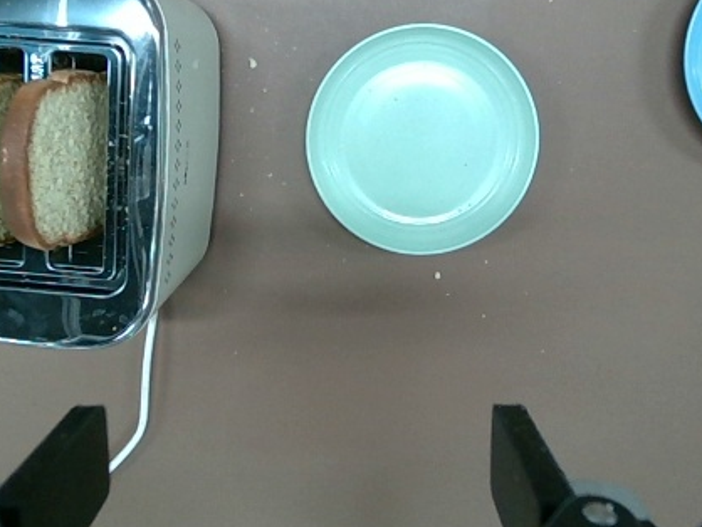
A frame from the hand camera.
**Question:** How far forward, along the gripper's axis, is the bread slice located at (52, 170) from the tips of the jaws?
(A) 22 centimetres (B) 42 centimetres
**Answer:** A

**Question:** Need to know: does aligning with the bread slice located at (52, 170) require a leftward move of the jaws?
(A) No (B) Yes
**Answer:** B

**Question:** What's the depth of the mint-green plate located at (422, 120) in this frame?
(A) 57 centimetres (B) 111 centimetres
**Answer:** A

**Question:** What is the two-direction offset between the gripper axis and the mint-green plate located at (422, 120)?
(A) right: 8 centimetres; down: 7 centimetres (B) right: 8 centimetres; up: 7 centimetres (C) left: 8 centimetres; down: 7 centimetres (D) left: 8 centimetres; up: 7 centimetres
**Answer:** B

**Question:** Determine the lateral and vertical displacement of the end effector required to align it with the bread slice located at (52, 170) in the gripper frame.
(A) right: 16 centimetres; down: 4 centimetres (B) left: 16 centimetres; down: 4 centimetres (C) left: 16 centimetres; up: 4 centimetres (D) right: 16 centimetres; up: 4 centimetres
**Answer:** C

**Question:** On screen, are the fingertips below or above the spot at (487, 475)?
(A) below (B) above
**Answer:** B

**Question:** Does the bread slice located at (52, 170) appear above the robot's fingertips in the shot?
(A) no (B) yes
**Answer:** B

